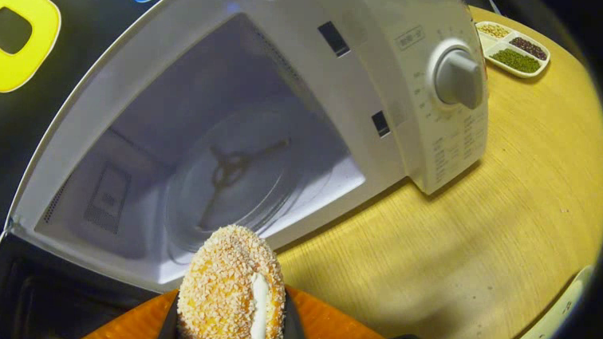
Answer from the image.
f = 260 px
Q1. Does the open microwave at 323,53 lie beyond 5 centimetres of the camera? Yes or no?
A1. yes

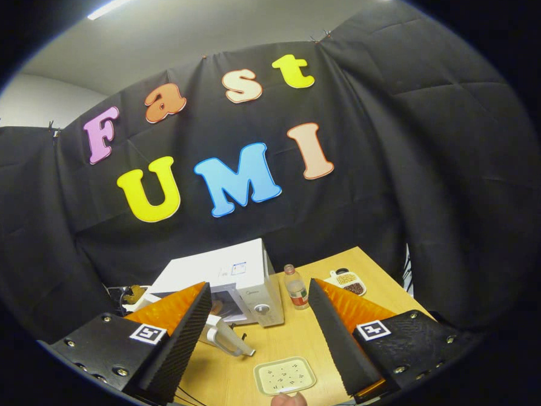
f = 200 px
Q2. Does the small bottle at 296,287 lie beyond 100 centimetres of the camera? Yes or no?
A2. no

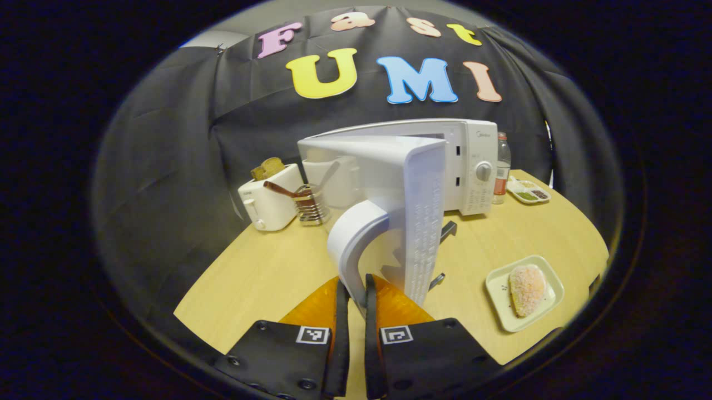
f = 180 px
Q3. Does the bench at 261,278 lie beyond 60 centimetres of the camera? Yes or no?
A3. no

